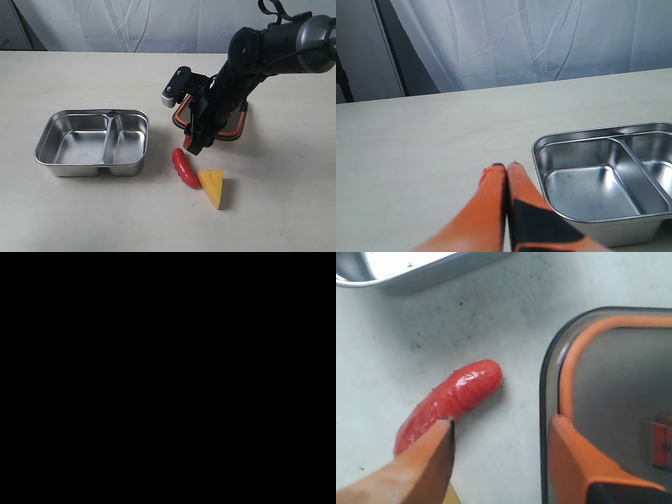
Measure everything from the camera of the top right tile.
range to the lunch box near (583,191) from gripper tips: 27 cm
